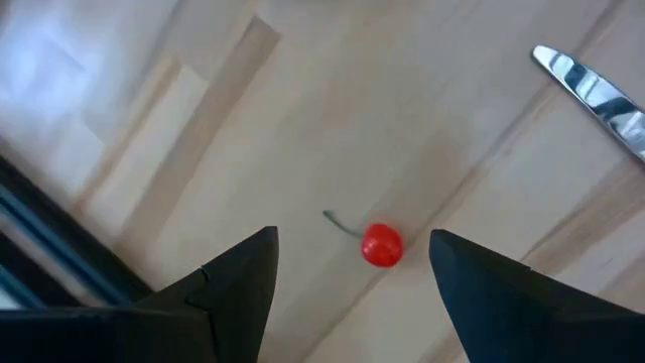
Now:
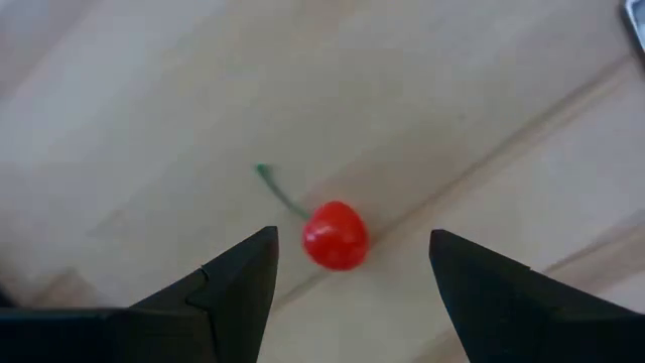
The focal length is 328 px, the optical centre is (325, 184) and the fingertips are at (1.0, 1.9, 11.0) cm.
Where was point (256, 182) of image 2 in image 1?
[324, 221]
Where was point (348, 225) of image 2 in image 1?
[387, 237]
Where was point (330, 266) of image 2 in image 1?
[382, 267]
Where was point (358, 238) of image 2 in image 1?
[396, 245]
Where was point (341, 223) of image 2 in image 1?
[383, 237]
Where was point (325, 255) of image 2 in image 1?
[377, 260]
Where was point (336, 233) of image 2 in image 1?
[381, 244]
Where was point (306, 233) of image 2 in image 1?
[363, 247]
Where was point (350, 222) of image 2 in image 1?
[388, 235]
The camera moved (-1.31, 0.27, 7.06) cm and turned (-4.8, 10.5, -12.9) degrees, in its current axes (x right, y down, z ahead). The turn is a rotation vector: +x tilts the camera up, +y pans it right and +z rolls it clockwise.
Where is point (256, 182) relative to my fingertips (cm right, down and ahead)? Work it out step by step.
In image 1: (324, 221)
Lens distortion: small
Without the rotation = (324, 221) rotated by (4.8, -10.5, 12.9) degrees = (259, 186)
Disparity in y = 186 − 182 = 4 px, too small to triangulate
Depth by eye ≈ 13.2 cm
Right of the camera = (x − centre x) × depth ÷ focal length = (256 − 325) × 13.2 ÷ 328 = -2.8 cm
Down from the camera = (y − centre y) × depth ÷ focal length = (182 − 184) × 13.2 ÷ 328 = -0.1 cm
From the fingertips = (right, down, depth) − fingertips = (-2.8, -0.1, 13.2) − (1.0, 1.9, 11.0) = (-3.8, -2.0, 2.2) cm
Would closing now pinch that exact spot? no
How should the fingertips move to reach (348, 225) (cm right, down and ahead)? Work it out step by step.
In image 1: (387, 237)
Lens distortion: small
Without the rotation = (387, 237) rotated by (4.8, -10.5, 12.9) degrees = (316, 214)
Disparity in x = 316 − 348 = -32 px
Pixels from centre = 316 − 325 = -9 px
Depth = (focal length × move right − pixels from centre × move ahead) ÷ disparity = (328 × (-1.31) − (-9) × 7.06) ÷ (-32) = (-429.68 − (-63.54)) ÷ (-32) = -366.14 ÷ (-32) = 11.4 cm
Right of the camera = (x − centre x) × depth ÷ focal length = (348 − 325) × 11.4 ÷ 328 = 0.8 cm
Down from the camera = (y − centre y) × depth ÷ focal length = (225 − 184) × 11.4 ÷ 328 = 1.4 cm
From the fingertips = (right, down, depth) − fingertips = (0.8, 1.4, 11.4) − (1.0, 1.9, 11.0) = (-0.2, -0.5, 0.4) cm
Would closing now pinch that exact spot? maybe
